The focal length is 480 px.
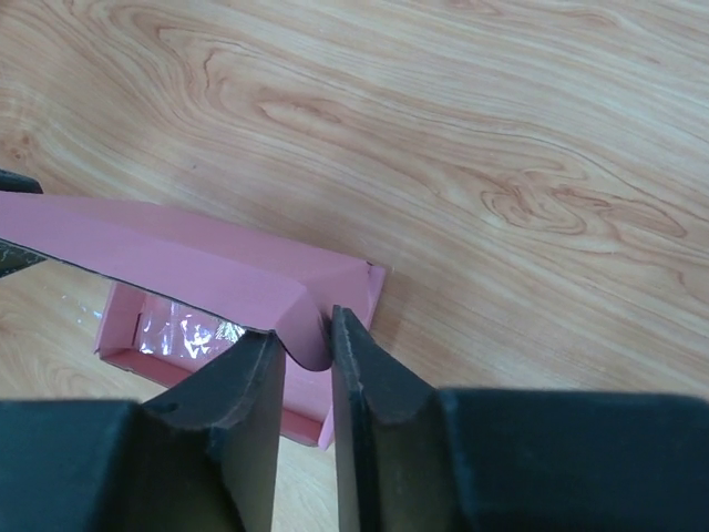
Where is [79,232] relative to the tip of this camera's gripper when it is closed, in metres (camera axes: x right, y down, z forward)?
(-0.060, -0.027, -0.016)

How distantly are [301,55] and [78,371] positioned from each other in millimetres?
215

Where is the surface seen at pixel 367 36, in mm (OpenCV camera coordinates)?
(6, -118, 245)

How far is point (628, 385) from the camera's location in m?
0.21

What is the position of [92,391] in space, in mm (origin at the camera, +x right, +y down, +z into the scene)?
(-147, 70, 252)

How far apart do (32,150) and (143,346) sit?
0.15 metres

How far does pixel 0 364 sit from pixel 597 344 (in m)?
0.32

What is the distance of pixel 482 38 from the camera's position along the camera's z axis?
0.23m

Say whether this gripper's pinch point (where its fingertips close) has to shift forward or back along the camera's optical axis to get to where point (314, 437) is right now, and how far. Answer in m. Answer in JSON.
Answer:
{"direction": "forward", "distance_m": 0.077}

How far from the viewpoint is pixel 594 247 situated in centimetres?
21.7

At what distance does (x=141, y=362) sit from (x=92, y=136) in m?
0.14

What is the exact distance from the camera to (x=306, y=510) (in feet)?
0.74

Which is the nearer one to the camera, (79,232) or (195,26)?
(79,232)

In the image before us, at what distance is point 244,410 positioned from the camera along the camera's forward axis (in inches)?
2.70

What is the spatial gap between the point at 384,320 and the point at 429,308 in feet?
0.07

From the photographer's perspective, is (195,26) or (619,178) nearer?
(619,178)

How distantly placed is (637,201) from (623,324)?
0.175 ft

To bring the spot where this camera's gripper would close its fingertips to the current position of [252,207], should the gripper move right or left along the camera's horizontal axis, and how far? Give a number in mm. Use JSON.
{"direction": "left", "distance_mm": 33}

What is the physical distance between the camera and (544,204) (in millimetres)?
222

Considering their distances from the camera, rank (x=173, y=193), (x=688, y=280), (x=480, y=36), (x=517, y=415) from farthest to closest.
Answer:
1. (x=173, y=193)
2. (x=480, y=36)
3. (x=688, y=280)
4. (x=517, y=415)

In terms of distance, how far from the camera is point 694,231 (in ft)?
0.69

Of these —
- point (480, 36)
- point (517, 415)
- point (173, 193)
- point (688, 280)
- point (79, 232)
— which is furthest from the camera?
point (173, 193)

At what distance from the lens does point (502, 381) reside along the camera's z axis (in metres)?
0.22

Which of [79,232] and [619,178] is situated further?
[619,178]

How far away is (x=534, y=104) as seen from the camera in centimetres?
22.7

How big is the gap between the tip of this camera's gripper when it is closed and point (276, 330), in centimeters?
3.1

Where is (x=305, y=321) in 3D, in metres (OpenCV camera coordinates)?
(-0.014, 0.015, 0.128)
